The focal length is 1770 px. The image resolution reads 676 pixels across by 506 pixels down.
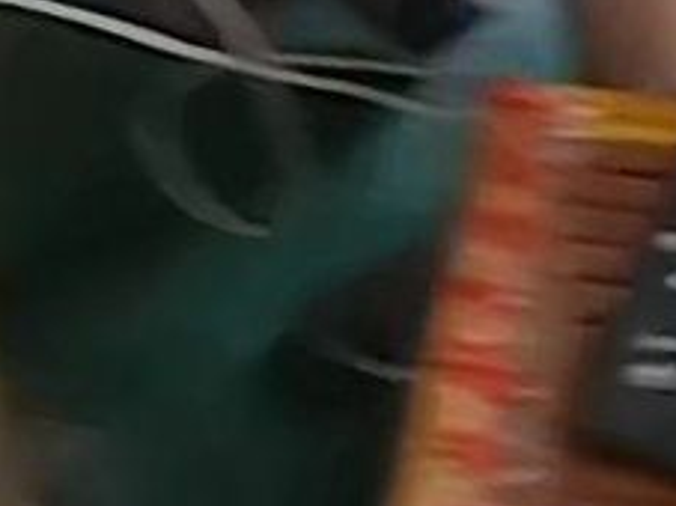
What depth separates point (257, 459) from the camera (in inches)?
50.25

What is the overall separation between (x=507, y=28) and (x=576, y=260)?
0.823 meters

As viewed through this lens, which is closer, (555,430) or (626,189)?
(555,430)

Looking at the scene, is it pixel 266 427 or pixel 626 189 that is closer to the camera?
pixel 626 189

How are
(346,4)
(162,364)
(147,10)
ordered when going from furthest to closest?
(346,4)
(162,364)
(147,10)

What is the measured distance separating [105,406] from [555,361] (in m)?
0.654

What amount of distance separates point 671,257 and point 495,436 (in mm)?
97

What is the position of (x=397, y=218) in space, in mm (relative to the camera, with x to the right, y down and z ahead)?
(39, -22, 1174)

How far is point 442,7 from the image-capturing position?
1.335 m

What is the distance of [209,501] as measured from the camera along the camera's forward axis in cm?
128.9

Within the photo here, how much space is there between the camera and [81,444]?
1.265 m

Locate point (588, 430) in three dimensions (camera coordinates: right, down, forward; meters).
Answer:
(0.088, 0.063, 0.625)

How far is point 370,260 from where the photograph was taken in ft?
3.920

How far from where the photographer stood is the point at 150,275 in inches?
47.41

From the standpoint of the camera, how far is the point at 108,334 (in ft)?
4.033

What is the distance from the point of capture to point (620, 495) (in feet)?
1.992

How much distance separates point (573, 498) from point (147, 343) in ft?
2.168

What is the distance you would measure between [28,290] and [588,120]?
0.586 meters

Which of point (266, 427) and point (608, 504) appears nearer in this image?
point (608, 504)

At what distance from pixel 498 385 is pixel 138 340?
622 mm

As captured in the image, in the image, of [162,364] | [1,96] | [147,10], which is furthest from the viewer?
[162,364]

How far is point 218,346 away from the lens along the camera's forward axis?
1236 millimetres

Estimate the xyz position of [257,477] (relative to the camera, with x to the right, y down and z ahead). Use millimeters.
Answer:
(-56, 159, 1283)
